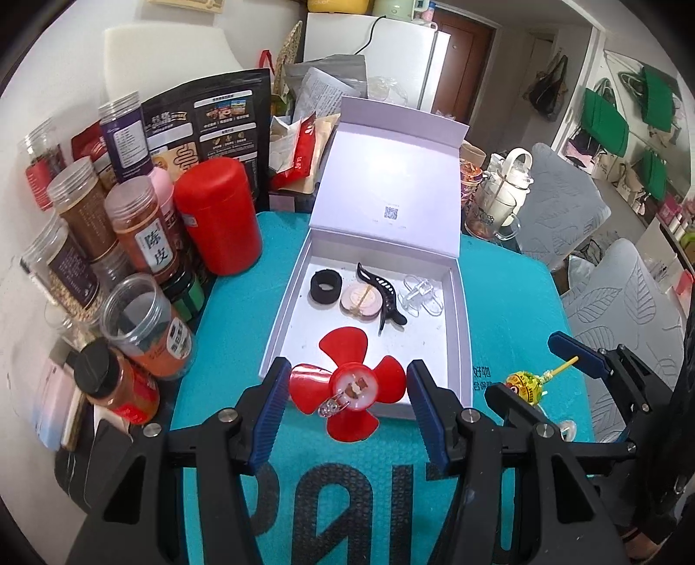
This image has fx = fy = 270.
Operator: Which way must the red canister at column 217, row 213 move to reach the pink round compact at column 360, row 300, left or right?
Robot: Right.
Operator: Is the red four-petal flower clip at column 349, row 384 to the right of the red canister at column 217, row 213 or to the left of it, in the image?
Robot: Right.
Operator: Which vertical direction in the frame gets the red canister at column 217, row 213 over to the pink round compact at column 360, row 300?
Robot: Down.
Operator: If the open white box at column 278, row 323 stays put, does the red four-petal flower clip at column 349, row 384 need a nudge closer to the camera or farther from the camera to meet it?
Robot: Farther.
